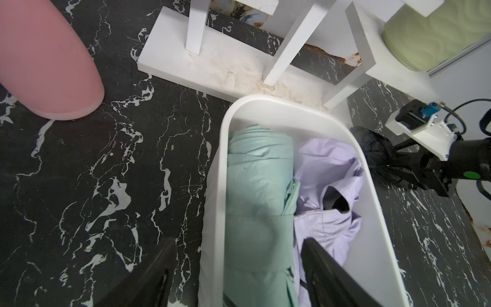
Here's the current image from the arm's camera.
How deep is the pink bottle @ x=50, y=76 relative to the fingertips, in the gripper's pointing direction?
About 11 cm along the axis.
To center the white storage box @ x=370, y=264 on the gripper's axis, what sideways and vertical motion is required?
It's 12 cm to the right and 7 cm down in the gripper's frame.
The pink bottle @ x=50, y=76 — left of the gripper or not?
yes
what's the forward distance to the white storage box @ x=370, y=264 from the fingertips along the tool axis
I'd say 3 cm.
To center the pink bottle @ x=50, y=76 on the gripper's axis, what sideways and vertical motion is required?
To line the gripper up with the pink bottle @ x=50, y=76 in its own frame, it should move 18 cm to the left and 7 cm up.
